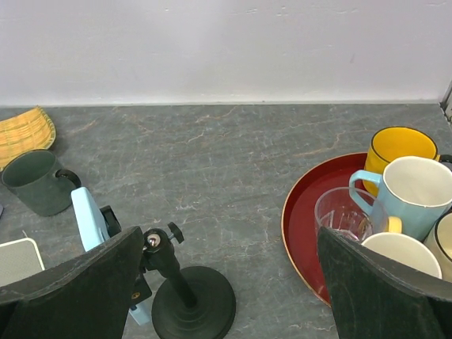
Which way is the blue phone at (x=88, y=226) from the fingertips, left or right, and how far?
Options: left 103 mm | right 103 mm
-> left 103 mm
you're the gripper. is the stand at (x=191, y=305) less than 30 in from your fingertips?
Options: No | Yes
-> Yes
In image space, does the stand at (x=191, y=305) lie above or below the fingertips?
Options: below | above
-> below
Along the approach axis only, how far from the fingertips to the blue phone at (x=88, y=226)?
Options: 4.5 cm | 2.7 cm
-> 4.5 cm
